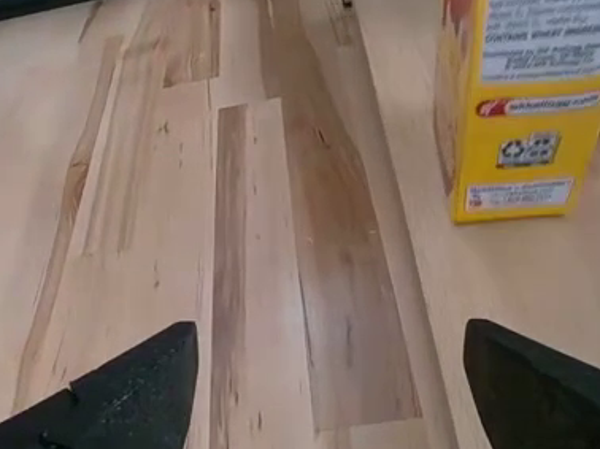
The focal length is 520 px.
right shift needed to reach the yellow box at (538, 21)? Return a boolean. true
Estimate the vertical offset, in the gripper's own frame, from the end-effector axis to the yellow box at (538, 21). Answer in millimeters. Move 68 mm up.
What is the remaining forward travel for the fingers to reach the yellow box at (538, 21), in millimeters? It's 92 mm.
